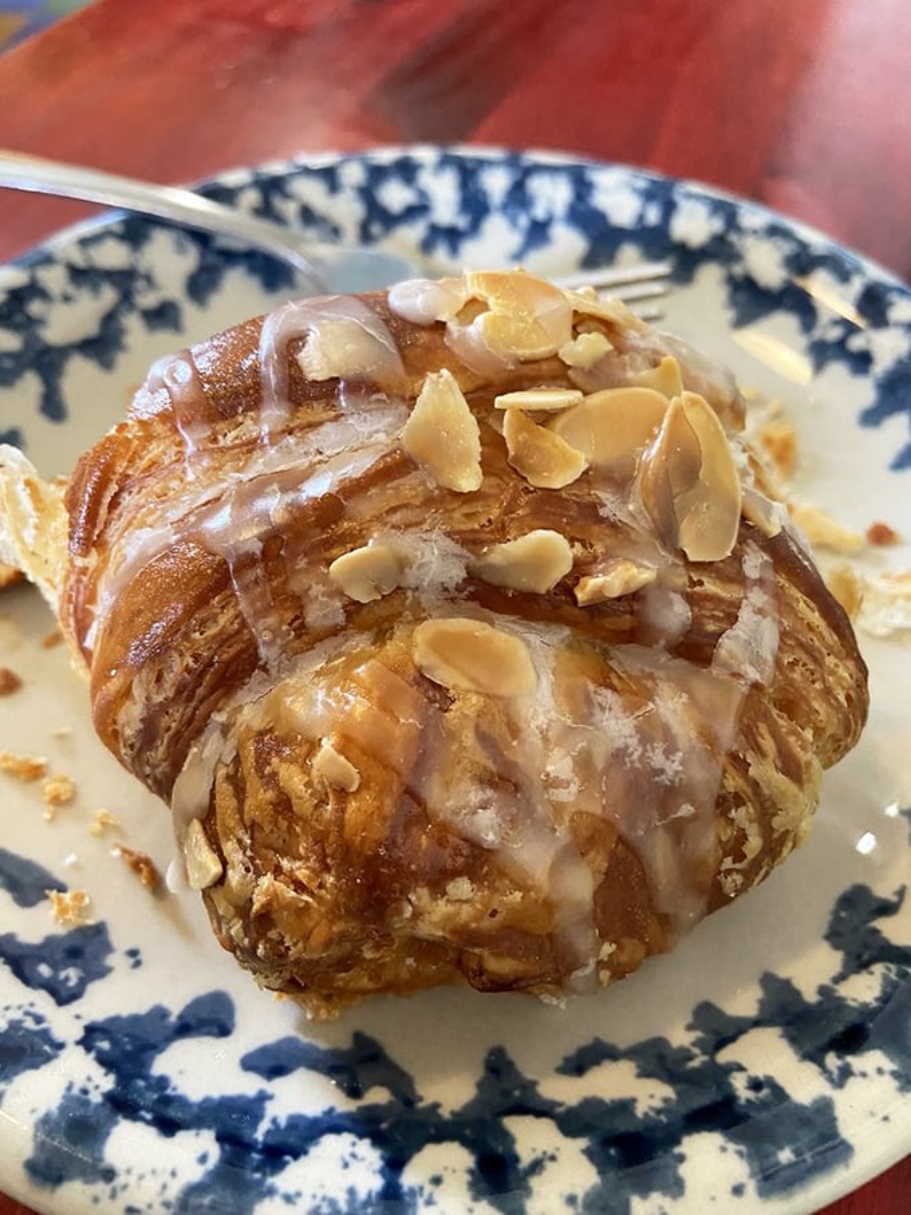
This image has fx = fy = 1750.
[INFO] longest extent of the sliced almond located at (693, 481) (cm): 1.8
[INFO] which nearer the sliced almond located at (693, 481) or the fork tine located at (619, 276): sliced almond
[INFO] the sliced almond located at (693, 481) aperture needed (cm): 1.1
